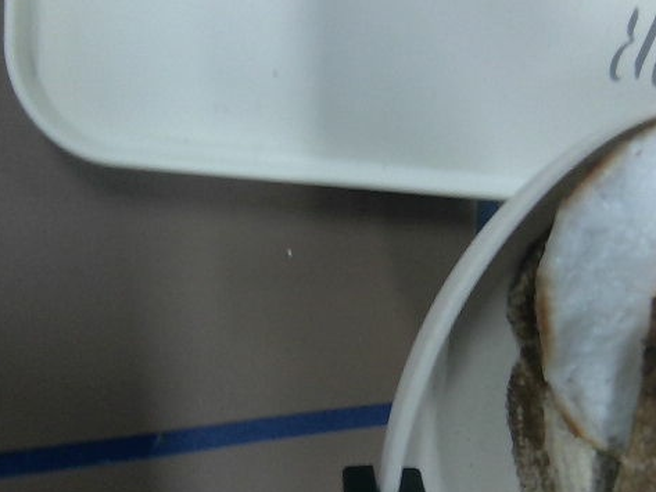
- please estimate depth for point (76, 196)
- 23.3cm, roughly.
- Measure the straight-line distance from point (290, 25) to point (493, 172).
- Close to 10.2cm.
- how far between point (239, 367) and point (286, 318)
- I'd say 2.8cm.
- Can you tell if point (239, 367) is more than 50cm away from the camera? (Y/N)
- N.
- Let me know the depth of point (493, 172).
- Estimated at 27.3cm.
- What's the camera depth reading for point (283, 287)?
- Close to 25.8cm.
- Quick sanity check: point (290, 25) more than 50cm out from the camera? (Y/N)
- N.
